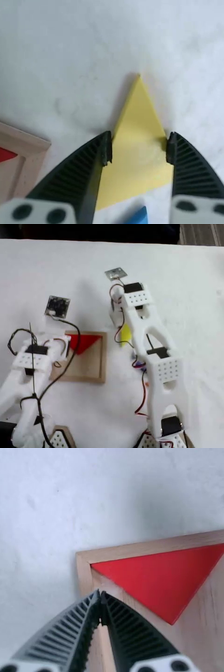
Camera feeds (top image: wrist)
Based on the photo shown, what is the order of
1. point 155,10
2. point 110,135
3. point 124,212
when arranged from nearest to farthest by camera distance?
1. point 155,10
2. point 110,135
3. point 124,212

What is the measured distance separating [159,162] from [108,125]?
1.47 inches

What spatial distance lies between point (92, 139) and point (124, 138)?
0.018 metres

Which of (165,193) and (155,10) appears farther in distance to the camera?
(165,193)

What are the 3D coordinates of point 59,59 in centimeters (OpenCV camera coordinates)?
(-2.7, -2.7, 11.2)

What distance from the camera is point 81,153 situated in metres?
0.106

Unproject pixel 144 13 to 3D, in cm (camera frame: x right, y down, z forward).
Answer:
(1.5, -4.7, 10.1)

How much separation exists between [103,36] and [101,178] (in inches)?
3.23

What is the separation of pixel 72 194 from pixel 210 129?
81 mm

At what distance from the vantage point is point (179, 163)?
0.098 metres

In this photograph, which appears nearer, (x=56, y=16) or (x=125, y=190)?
(x=56, y=16)

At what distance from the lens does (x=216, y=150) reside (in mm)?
121

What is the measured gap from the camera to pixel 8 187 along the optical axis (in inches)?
5.61

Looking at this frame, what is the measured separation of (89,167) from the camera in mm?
99

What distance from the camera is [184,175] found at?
3.56 inches

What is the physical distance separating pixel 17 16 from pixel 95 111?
60mm

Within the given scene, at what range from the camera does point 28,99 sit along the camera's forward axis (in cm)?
12.1

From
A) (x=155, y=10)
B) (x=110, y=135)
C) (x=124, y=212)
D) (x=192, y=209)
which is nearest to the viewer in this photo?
(x=192, y=209)

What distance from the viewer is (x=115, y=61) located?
110 millimetres

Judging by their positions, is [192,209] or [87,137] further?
[87,137]

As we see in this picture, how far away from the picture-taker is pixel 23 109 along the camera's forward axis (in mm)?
124

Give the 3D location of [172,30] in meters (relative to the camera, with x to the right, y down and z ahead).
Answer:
(0.029, -0.040, 0.102)

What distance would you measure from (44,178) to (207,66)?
9.3cm
